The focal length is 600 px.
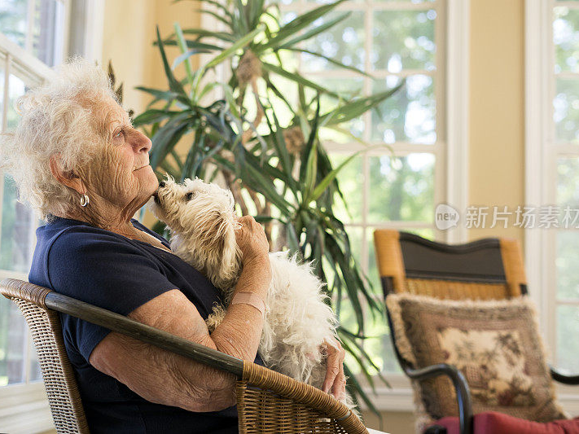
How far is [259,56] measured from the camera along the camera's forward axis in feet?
8.48

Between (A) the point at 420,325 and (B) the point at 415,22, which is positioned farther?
(B) the point at 415,22

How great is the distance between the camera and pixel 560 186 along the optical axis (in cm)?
348

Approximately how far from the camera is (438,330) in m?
2.61

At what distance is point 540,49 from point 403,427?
2.28m

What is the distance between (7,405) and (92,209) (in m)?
1.17

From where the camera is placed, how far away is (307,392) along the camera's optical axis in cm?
107

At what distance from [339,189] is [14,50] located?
132 centimetres

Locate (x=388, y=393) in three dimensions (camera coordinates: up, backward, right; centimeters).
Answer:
(-98, -334, 55)

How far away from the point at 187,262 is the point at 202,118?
1334mm

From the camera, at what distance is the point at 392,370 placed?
11.5 ft

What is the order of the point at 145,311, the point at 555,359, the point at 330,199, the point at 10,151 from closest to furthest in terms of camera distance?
the point at 145,311
the point at 10,151
the point at 330,199
the point at 555,359

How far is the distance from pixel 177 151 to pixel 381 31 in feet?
4.69

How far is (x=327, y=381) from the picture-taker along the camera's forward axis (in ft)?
4.30

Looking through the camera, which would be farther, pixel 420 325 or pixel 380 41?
pixel 380 41

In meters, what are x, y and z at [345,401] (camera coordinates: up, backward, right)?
(-0.44, -1.45, 0.13)

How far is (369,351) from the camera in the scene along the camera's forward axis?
3.53 metres

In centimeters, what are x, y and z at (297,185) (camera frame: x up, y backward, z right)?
(12, -236, 3)

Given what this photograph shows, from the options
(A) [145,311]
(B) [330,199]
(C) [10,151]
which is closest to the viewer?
(A) [145,311]

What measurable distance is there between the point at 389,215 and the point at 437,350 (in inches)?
46.0

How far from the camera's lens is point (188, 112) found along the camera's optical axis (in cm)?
242

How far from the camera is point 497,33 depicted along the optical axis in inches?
138
